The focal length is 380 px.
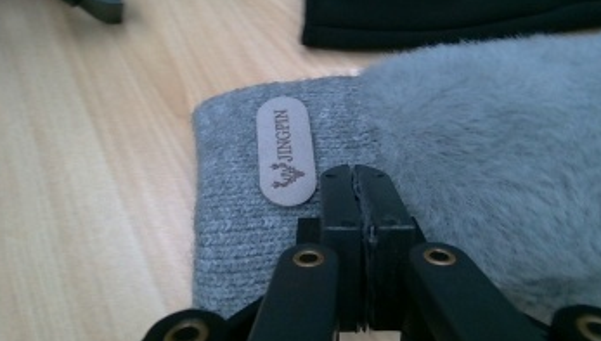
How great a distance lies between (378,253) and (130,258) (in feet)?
0.346

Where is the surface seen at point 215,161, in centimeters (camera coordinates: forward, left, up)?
(14.3, 3.2, 0.3)

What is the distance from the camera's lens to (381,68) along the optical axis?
0.159 m

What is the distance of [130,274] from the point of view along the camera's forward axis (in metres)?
0.140

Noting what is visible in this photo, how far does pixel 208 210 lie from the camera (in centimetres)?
13.6

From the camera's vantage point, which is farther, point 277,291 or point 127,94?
point 127,94

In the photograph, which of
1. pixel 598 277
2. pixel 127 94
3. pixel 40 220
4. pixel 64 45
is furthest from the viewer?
pixel 64 45

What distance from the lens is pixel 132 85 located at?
0.602 feet

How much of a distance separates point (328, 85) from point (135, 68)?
0.322 ft

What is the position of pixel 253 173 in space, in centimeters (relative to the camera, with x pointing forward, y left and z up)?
(13.2, 1.6, -0.1)

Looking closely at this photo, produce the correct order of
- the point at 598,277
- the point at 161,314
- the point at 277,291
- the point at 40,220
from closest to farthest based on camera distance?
the point at 277,291 < the point at 598,277 < the point at 161,314 < the point at 40,220

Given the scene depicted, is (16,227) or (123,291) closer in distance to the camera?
(123,291)

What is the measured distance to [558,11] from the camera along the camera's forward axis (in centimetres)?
14.6

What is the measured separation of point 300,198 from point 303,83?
62mm

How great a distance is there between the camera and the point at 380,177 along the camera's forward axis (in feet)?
0.320

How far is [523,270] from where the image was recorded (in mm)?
94

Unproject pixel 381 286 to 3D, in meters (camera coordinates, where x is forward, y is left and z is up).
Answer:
(0.075, -0.016, -0.023)

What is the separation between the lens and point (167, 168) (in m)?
0.158

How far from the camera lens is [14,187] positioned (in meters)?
0.169

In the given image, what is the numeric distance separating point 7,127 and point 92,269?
95 millimetres

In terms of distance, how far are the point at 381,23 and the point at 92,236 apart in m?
0.145

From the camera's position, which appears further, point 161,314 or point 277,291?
point 161,314

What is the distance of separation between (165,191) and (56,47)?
0.120 metres
